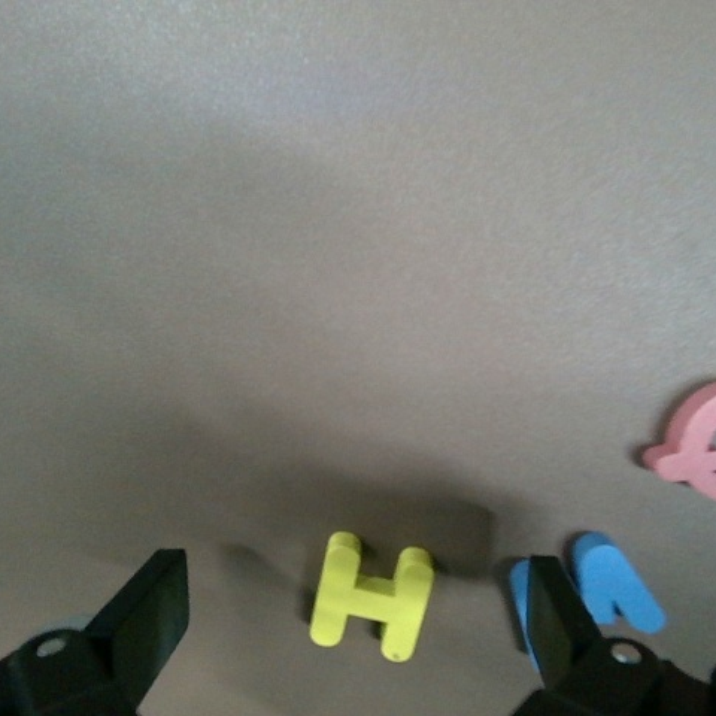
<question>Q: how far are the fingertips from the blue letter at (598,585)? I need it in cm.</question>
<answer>Approx. 6.6 cm</answer>
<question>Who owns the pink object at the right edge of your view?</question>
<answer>Can't tell from the photo</answer>
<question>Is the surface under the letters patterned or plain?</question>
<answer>Plain, with a fine grain</answer>
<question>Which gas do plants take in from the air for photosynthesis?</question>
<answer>Carbon dioxide</answer>
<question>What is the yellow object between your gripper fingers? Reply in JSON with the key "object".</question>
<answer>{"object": "letter H"}</answer>
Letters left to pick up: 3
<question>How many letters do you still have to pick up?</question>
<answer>3 letters</answer>
